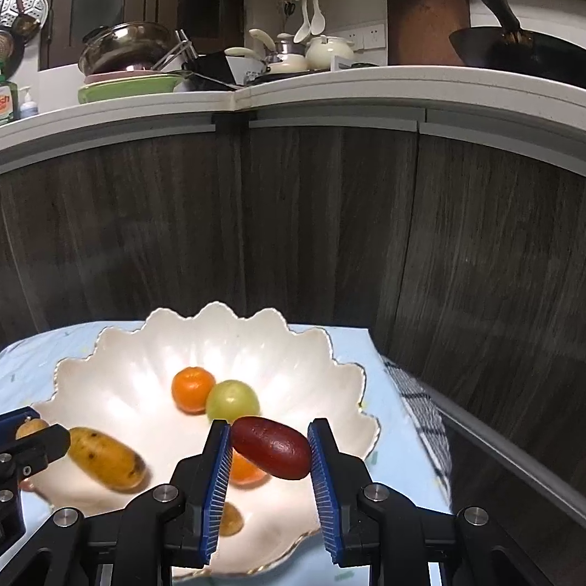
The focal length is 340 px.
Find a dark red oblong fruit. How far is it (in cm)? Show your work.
Location: (268, 443)
Edge pixels: (259, 468), (283, 425)
Apparent span = √((283 - 259)² + (468 - 425)²) = 49 px
True span ≈ 1.7 cm
Depth = focal length · true span / apparent span = 340 · 1.7 / 49 = 11.8 cm
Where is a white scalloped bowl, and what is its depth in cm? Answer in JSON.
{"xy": [115, 392], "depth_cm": 31.9}
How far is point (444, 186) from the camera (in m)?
0.296
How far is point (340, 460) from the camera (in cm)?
9.5
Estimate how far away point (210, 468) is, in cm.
9.2
